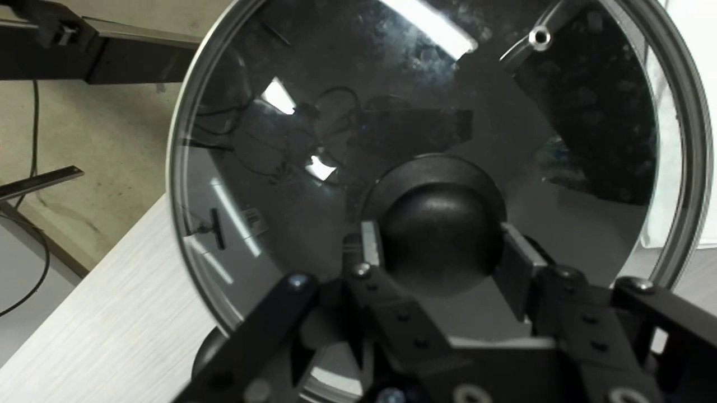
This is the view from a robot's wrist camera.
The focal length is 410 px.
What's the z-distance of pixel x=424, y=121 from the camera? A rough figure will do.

It's roughly 7 inches from the lens.

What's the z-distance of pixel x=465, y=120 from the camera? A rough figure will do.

It's roughly 7 inches from the lens.

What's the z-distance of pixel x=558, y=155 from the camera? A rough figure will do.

It's roughly 7 inches from the lens.

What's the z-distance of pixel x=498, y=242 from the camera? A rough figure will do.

It's roughly 6 inches from the lens.

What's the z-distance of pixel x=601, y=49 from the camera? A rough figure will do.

It's roughly 7 inches from the lens.

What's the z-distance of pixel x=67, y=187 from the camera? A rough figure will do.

It's roughly 49 inches from the lens.

